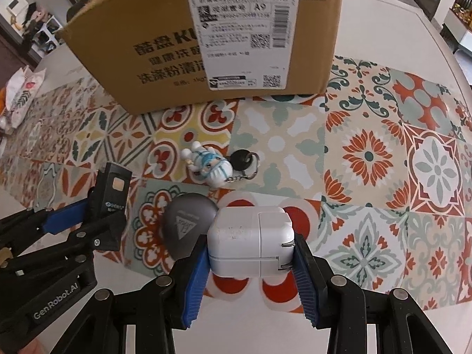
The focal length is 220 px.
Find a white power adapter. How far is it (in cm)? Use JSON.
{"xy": [250, 241], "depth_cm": 9.7}
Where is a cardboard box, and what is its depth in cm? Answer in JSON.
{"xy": [122, 35], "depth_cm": 11.7}
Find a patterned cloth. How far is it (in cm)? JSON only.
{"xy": [374, 167], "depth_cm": 18.1}
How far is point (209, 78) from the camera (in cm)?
18.1
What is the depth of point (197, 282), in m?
0.08
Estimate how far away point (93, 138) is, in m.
0.24
